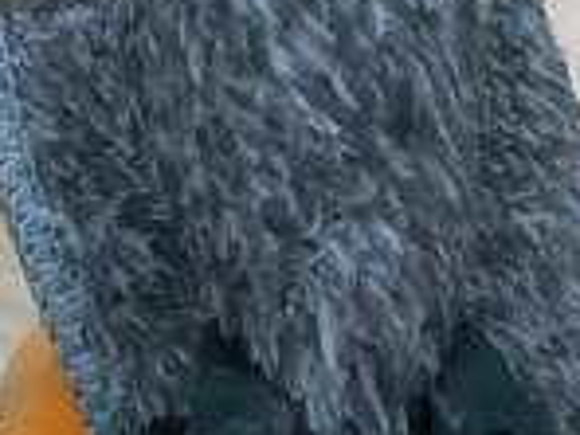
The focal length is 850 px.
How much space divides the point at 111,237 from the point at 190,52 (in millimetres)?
22

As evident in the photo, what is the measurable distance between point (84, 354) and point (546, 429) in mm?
48

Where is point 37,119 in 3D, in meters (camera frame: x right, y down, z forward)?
(-0.029, -0.011, 0.097)

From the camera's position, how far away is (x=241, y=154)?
0.085 meters

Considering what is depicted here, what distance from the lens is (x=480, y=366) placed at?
85 mm

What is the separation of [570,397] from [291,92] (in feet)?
0.160

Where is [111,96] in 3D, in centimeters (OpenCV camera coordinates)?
(-2.0, -1.3, 9.7)

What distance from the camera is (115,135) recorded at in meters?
0.096

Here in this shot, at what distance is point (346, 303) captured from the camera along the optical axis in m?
0.082

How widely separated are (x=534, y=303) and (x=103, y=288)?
53 mm

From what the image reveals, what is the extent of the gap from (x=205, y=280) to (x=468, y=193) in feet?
0.093

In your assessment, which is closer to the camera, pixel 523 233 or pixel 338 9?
pixel 338 9

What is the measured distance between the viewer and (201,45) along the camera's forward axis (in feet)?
0.285

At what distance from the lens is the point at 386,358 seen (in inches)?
3.23

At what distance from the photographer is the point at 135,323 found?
9.2 centimetres

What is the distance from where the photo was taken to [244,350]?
0.087m

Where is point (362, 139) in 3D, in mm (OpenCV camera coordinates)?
(7, -7, 85)

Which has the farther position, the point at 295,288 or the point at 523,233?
the point at 523,233

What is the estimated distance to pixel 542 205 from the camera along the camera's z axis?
0.372 feet
